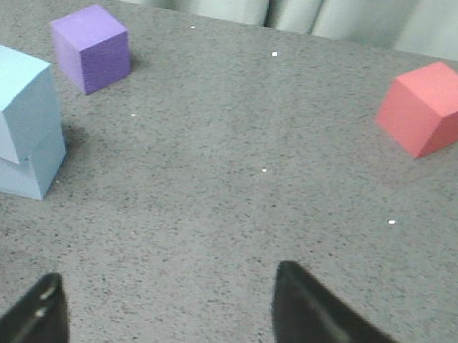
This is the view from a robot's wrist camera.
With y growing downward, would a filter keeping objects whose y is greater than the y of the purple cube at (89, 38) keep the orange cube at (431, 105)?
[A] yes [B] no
[A] yes

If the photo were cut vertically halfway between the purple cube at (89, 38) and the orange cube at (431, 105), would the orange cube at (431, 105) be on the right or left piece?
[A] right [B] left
[A] right

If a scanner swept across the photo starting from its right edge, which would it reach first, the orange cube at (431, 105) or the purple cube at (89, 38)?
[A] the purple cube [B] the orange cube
[B] the orange cube

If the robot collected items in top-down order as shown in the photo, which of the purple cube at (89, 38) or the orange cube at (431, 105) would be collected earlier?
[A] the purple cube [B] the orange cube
[A] the purple cube

